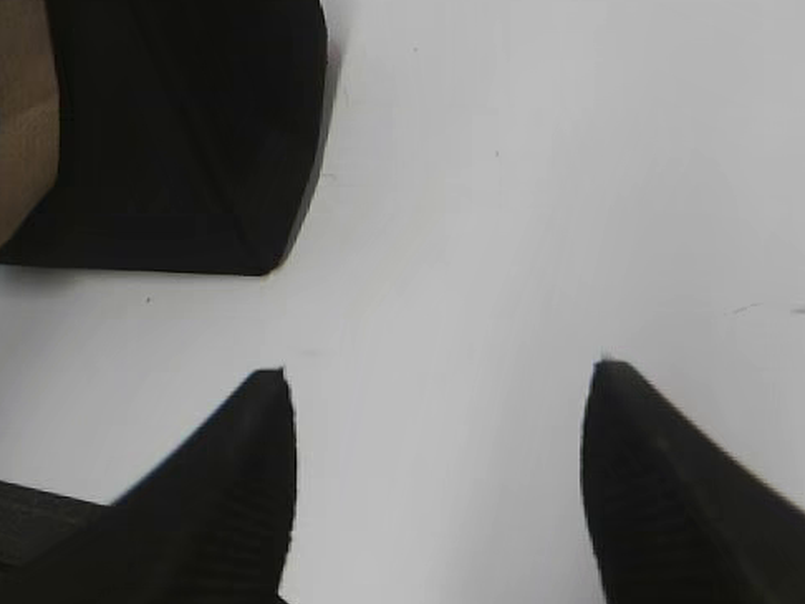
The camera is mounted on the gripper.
Vertically, in the gripper's view, how far is the bag at pixel <186, 19> from the jaws' center line?
Options: up: 28 mm | down: 28 mm
=> up: 28 mm
Along the approach axis only, how far from the fingertips to the bag at pixel <186, 19>?
Options: 230 mm | 1539 mm | 816 mm | 433 mm
=> 230 mm
Tell me the sideways offset of the bag at pixel <186, 19> relative to the end effector.
Options: right: 94 mm | left: 94 mm
=> left: 94 mm
